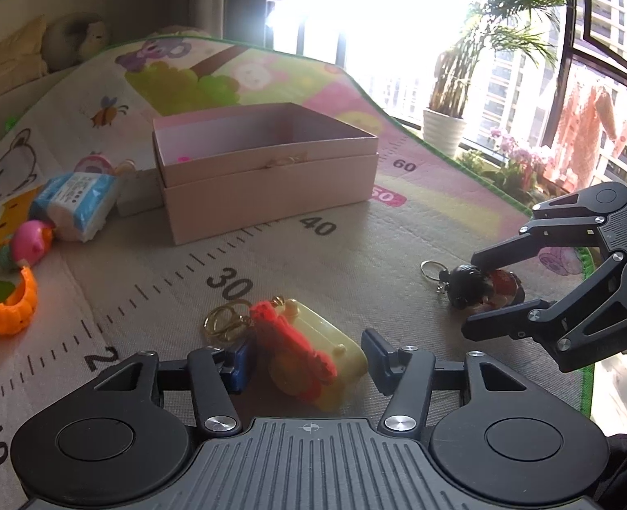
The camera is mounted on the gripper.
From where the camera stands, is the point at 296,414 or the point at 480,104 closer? The point at 296,414
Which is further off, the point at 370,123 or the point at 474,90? The point at 474,90
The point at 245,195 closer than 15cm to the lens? Nope
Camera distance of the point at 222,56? 50.9cm
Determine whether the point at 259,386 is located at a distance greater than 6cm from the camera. Yep
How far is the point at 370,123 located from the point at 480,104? 172.7cm
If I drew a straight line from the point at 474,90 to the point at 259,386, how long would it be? 210.5cm
